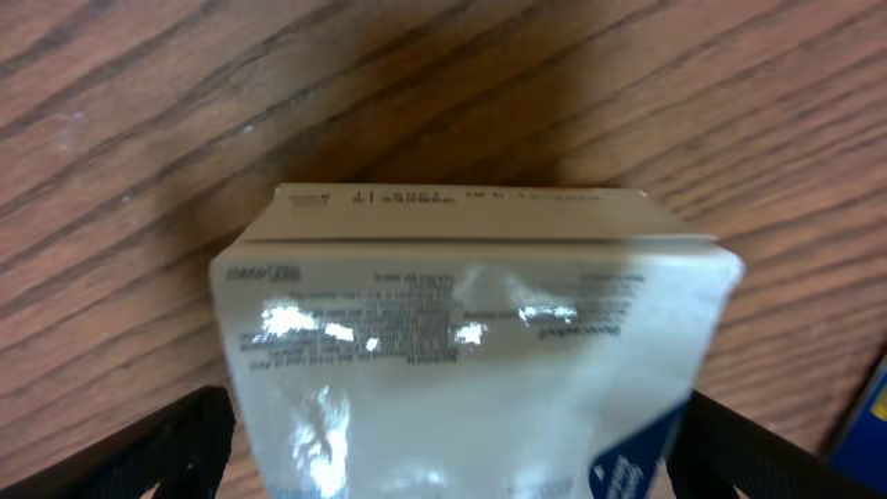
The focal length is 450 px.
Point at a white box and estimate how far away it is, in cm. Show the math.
Position in the image: (466, 325)
Opposite edges: (223, 341), (708, 341)
Size in pixels = 708 - 223 = 485 px
Actual size: about 8.0 cm
Depth = focal length * actual size / size in pixels = 450 * 8.0 / 485 = 7.4 cm
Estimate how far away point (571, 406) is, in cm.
8.3
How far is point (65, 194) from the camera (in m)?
0.100
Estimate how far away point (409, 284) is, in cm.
6.9
